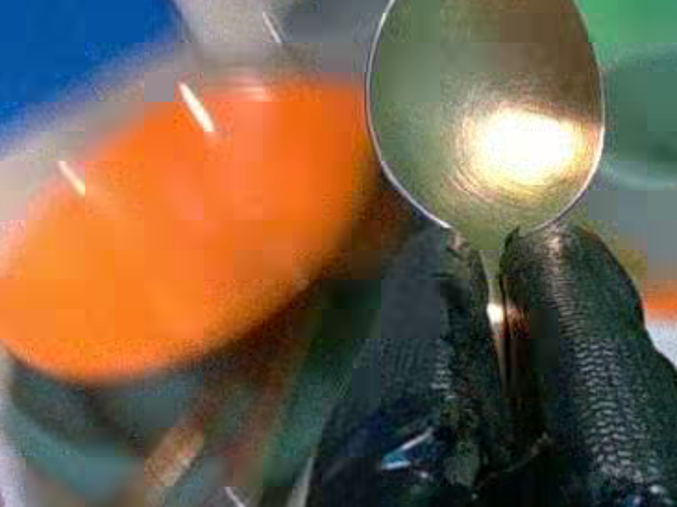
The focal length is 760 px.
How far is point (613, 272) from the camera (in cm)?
8.7
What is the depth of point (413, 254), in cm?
9.4
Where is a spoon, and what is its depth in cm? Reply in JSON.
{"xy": [487, 108], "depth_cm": 12.4}
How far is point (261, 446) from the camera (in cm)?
29.5
